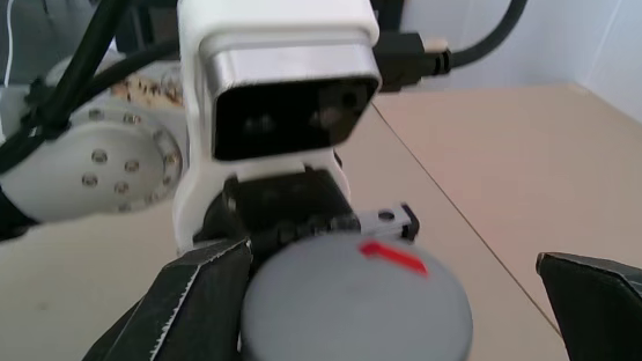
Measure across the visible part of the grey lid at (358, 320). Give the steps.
Actual span: about 4.4 cm
Endpoints: (243, 315), (471, 326)
Span in the image = sqrt((471 - 243)^2 + (326 - 315)^2) = 228 px
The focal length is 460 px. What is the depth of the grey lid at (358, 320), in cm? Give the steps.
Distance = focal length * actual span / span in the image = 460 * 4.4 / 228 = 8.9 cm
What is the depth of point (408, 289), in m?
0.093
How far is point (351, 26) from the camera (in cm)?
10.3
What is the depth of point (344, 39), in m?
0.103
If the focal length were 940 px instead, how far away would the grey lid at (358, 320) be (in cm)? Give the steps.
Distance = focal length * actual span / span in the image = 940 * 4.4 / 228 = 18.1 cm
